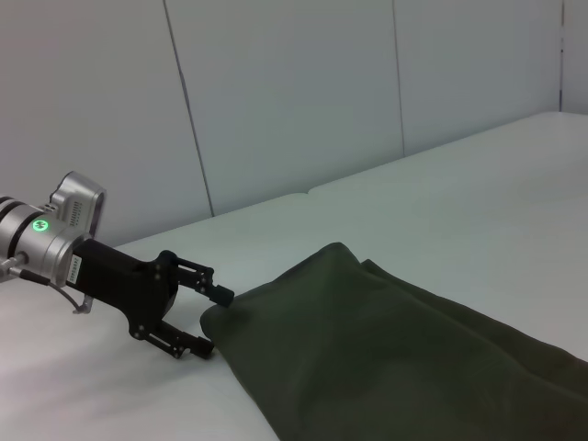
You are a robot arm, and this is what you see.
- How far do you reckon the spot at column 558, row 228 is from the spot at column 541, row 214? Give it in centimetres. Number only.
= 4.7
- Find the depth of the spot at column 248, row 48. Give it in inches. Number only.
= 34.0
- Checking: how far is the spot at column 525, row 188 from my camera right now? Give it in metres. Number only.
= 0.790
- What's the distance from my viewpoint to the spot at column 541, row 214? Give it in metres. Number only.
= 0.701
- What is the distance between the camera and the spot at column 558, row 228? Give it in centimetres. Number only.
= 65.8
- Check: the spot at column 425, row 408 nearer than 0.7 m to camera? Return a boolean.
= True
